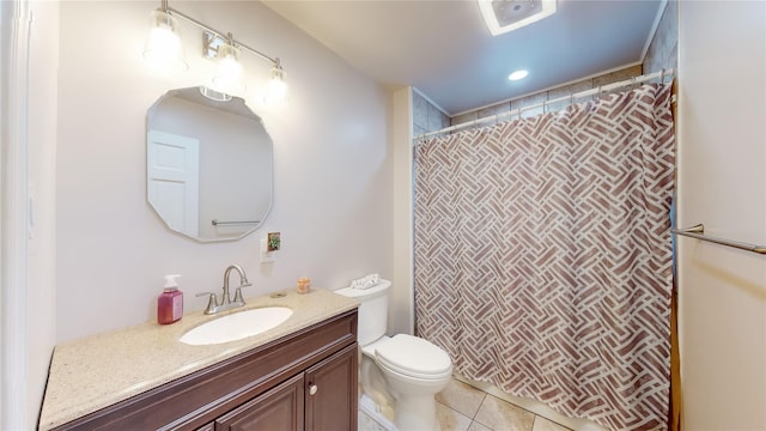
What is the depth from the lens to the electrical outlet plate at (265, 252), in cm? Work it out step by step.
Edges: (265, 238), (266, 263)
Real size across the line of sight ≈ 12.4 cm
Size in the image = √((266 - 265)² + (263 - 238)²) = 25 px
Focal length ≈ 260 px
Distance = focal length × real size / size in the image = 260 × 12.4 / 25 = 129.0 cm
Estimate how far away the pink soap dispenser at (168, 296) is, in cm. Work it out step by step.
Edges: (170, 274), (170, 324)
Real size across the line of sight ≈ 18.4 cm
Size in the image = 324 - 274 = 50 px
Distance = focal length × real size / size in the image = 260 × 18.4 / 50 = 95.7 cm
